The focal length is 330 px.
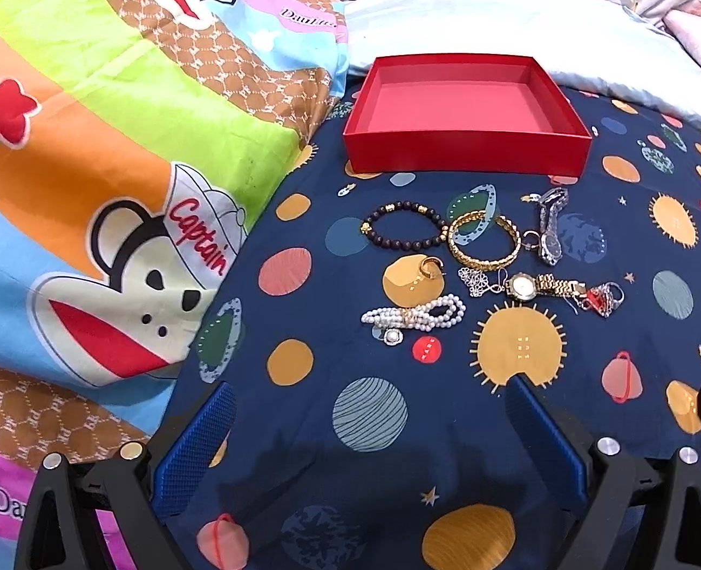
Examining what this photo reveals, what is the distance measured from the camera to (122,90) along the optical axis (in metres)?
0.22

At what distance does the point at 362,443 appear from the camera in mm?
192

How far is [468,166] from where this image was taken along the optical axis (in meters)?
0.29

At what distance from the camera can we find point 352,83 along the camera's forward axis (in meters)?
0.48

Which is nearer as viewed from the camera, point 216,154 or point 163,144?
point 163,144

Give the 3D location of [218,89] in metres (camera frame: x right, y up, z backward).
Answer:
(-0.161, 0.231, -0.324)

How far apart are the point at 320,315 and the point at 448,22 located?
665 millimetres

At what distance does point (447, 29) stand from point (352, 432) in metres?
0.67

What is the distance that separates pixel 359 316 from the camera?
0.795 ft

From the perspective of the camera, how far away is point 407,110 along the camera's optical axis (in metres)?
0.39

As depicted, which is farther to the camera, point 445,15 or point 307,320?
point 445,15

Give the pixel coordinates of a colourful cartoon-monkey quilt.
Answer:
(70, 174)

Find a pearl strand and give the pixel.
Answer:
[413,313]

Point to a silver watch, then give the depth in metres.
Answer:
[551, 222], 0.244 metres

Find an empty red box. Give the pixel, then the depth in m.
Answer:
(468, 108), 0.369 m

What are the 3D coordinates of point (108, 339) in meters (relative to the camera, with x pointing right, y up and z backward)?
(-0.187, -0.042, -0.204)

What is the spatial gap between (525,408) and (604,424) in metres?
0.14

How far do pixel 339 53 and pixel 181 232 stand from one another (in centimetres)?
39.5

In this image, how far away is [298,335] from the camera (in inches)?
9.63

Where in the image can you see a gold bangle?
(483, 242)

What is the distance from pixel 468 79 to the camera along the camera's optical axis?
1.355ft

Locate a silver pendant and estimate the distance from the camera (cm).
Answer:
(478, 278), 23.7 cm
